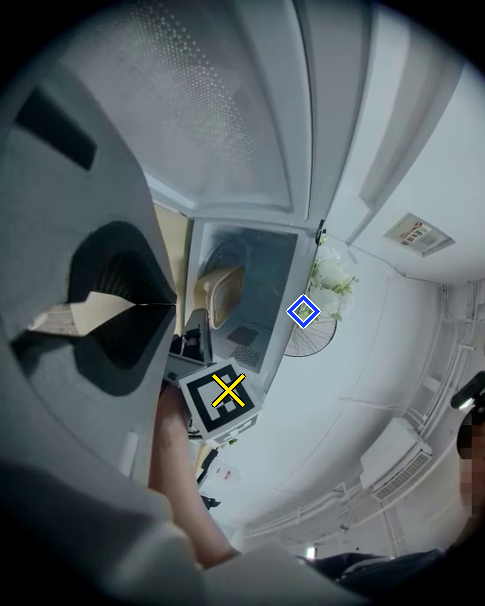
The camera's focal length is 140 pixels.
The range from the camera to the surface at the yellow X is 130 millimetres.
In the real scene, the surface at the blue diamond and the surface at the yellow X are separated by 164 millimetres, point to point.
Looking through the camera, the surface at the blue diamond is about 224 millimetres away.
